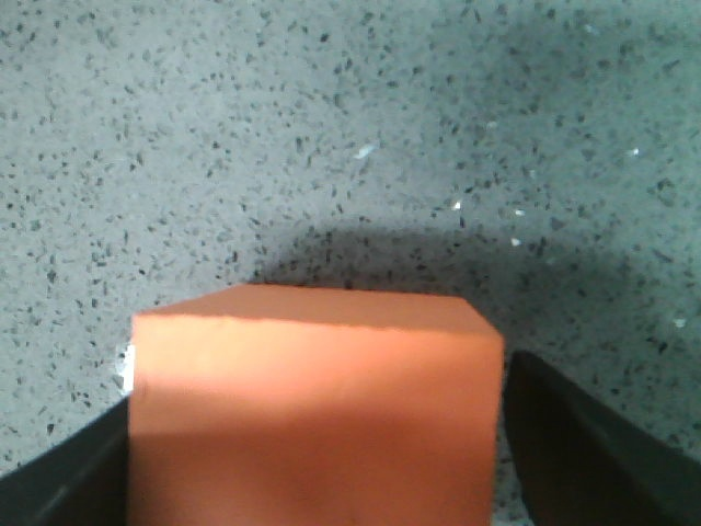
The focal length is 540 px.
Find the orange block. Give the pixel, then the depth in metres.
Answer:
(312,407), 0.085 metres

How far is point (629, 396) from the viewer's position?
0.138 m

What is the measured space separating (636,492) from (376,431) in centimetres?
3.6

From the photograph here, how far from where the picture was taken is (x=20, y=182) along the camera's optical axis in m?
0.154

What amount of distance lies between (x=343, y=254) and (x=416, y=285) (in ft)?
0.070

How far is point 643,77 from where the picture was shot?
139 millimetres

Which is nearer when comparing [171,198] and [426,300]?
[426,300]

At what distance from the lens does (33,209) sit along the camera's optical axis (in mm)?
153

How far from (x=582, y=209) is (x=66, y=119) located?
142 millimetres

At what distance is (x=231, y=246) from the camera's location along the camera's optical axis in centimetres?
14.8

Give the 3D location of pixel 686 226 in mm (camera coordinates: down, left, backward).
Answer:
(-6, -86, -137)

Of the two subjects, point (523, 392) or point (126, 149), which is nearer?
point (523, 392)

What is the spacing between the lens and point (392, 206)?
5.67 inches

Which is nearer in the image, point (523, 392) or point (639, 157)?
point (523, 392)

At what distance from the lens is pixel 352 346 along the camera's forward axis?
0.277 feet

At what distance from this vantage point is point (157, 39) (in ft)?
0.493

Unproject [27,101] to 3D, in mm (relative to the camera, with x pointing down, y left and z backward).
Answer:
(-42, 90, -154)

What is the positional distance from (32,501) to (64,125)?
0.380 ft
